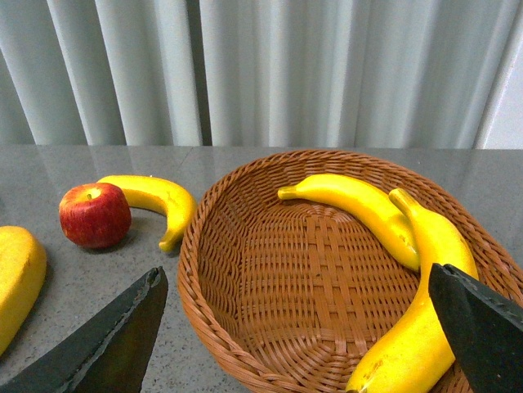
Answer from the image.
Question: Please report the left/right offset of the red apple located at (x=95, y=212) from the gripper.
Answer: left 18.1cm

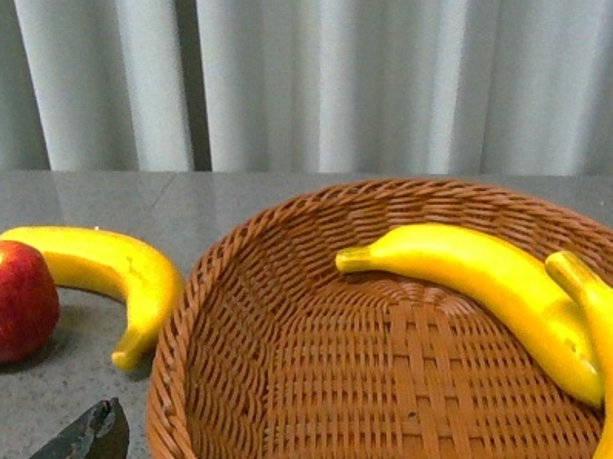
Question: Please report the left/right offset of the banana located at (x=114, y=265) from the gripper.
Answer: left 13.2cm

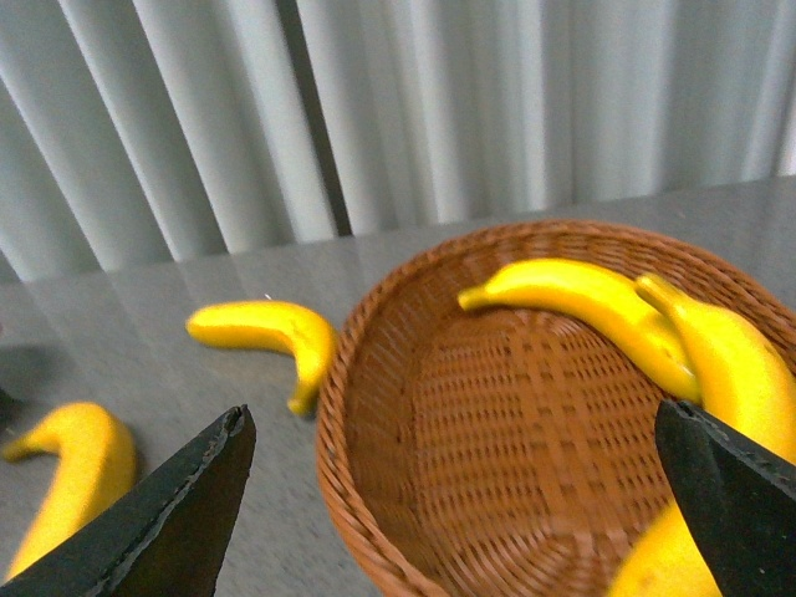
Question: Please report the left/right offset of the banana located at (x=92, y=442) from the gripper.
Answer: left 20.5cm

